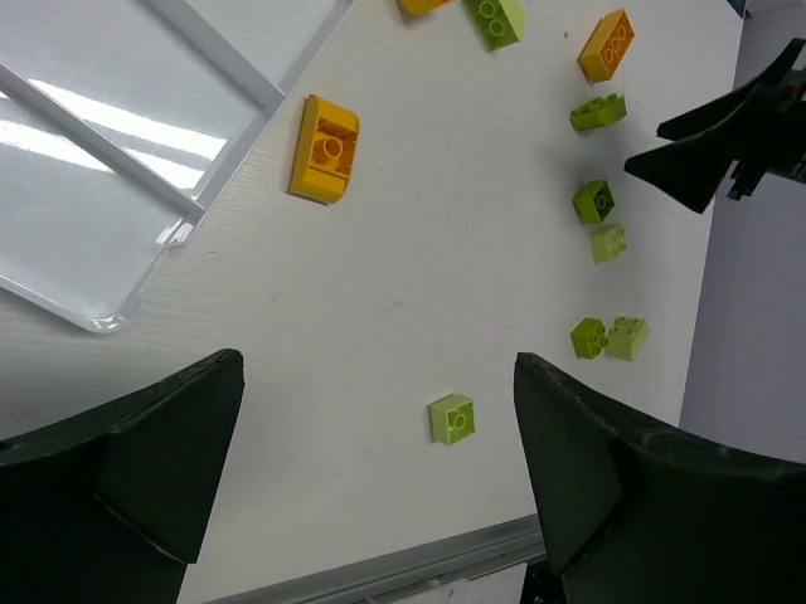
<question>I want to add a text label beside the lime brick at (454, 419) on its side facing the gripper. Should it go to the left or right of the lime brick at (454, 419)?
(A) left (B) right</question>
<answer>A</answer>
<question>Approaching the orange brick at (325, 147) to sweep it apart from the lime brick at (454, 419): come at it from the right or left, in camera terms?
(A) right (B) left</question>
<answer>A</answer>
